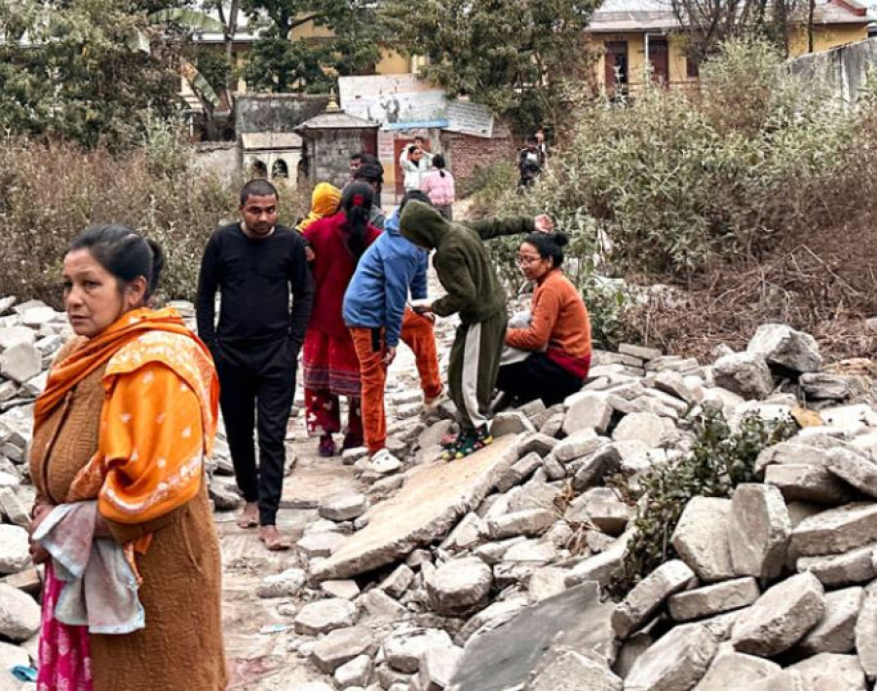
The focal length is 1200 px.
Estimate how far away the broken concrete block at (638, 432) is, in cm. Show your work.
Edge pixels: (615, 427), (666, 435)
Real span ≈ 26.4 cm
Span in the image = √((666 - 615)² + (435 - 427)²) = 52 px
Distance = focal length · real span / span in the image = 1200 · 26.4 / 52 = 609.2 cm
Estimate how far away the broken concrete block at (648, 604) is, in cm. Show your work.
Edge pixels: (612, 628), (687, 565)
Real span ≈ 32.7 cm
Span in the image = √((687 - 612)² + (628 - 565)²) = 98 px
Distance = focal length · real span / span in the image = 1200 · 32.7 / 98 = 400.4 cm
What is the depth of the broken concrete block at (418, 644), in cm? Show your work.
Edge pixels: (383, 655), (451, 643)
Real span ≈ 27.7 cm
Span in the image = √((451 - 383)² + (655 - 643)²) = 69 px
Distance = focal length · real span / span in the image = 1200 · 27.7 / 69 = 481.7 cm
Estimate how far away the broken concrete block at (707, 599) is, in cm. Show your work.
Edge pixels: (668, 611), (759, 587)
Real span ≈ 30.5 cm
Span in the image = √((759 - 668)² + (611 - 587)²) = 94 px
Distance = focal length · real span / span in the image = 1200 · 30.5 / 94 = 389.4 cm
